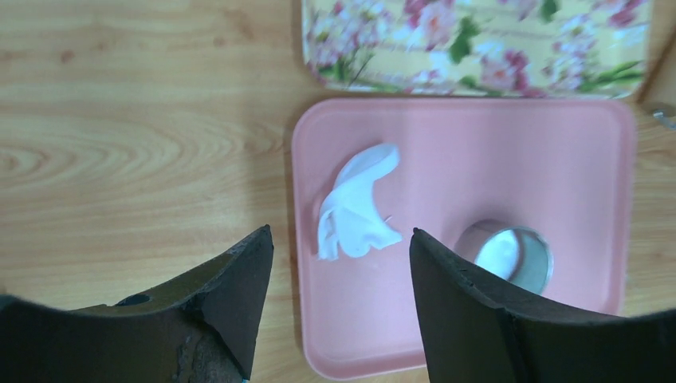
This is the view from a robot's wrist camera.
**Question:** Quick one: depth of the surface at (240, 23), in mm?
**Answer:** That's 241 mm.

**Question:** What's the camera's distance to the surface at (270, 357), in mm?
**Answer:** 275 mm or so.

**Question:** Distance of the surface at (476, 124) from the lens, in mm?
**Answer:** Somewhere near 285 mm.

**Question:** What's the distance to the surface at (45, 80) from the camera position, in mm?
**Answer:** Close to 220 mm.

